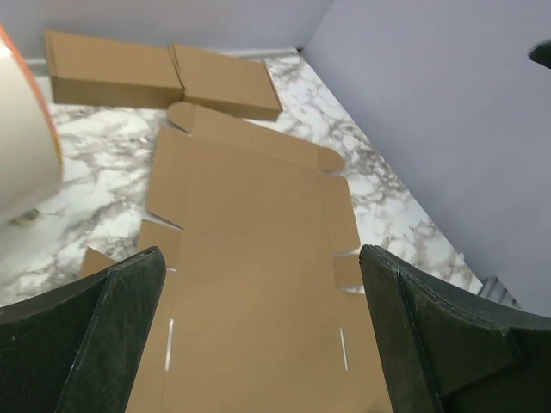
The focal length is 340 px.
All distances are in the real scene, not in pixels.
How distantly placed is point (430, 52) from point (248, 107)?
0.411m

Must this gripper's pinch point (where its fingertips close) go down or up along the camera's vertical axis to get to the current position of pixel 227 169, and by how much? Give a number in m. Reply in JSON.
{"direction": "up", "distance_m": 0.088}

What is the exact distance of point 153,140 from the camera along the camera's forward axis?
529 millimetres

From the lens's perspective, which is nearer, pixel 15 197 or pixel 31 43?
pixel 15 197

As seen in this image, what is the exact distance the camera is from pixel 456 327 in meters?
0.072

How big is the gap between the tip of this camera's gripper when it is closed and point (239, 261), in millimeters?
353

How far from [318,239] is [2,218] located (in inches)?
16.89

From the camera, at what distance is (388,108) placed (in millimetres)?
811

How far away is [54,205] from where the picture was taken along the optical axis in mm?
411

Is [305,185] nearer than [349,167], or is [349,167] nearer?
[305,185]

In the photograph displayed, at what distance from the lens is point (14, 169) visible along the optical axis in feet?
0.836

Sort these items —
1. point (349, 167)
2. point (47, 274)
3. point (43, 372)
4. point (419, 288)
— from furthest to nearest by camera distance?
point (349, 167) > point (47, 274) > point (419, 288) > point (43, 372)

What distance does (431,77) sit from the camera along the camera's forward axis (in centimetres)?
72.1

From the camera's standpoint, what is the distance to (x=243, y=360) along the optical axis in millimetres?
427

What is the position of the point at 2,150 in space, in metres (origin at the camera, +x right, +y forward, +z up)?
(-0.197, 0.238, 0.043)

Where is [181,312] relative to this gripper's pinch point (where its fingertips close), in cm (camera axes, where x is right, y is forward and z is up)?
(-11.4, 27.1, -10.8)

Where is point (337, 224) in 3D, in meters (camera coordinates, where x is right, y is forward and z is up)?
(0.110, 0.628, -0.024)

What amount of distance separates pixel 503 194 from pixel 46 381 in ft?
2.701

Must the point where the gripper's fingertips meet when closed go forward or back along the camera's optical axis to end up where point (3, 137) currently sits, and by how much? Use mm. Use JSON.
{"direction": "forward", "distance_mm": 85}

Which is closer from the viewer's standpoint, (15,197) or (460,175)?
(15,197)

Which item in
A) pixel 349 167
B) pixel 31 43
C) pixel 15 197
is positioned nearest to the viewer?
pixel 15 197

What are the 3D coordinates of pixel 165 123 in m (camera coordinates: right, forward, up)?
(-0.187, 0.557, 0.145)

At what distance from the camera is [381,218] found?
2.291 ft

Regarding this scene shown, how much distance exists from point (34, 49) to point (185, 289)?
41.9 centimetres

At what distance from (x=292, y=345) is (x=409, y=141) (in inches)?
22.36

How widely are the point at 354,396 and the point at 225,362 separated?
19.6cm

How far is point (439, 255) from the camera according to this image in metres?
0.728
